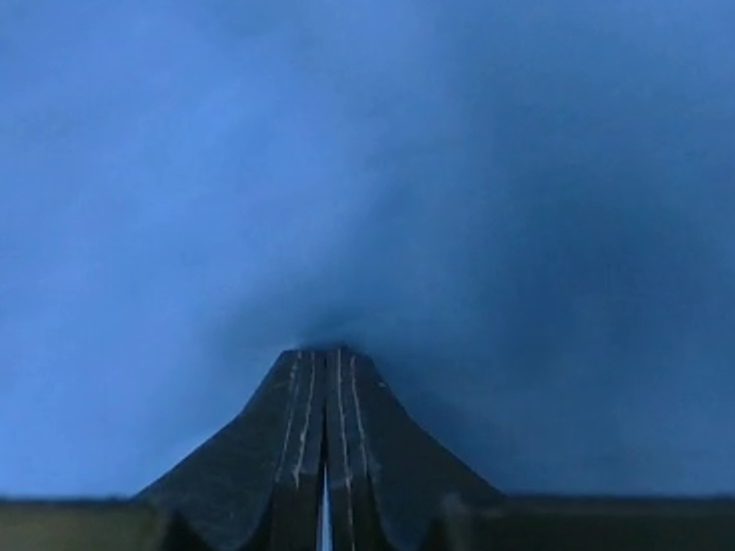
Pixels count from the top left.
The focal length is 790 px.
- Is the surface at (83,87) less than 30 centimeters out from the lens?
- Yes.
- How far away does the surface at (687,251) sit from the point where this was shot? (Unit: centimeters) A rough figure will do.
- ~13 centimeters.
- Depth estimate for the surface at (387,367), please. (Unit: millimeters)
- ~142 millimeters.
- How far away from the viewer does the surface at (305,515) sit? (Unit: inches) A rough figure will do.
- ~3 inches.
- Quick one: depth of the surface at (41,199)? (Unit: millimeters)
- ~150 millimeters.
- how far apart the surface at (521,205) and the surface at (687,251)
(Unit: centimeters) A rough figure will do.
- ~3 centimeters.
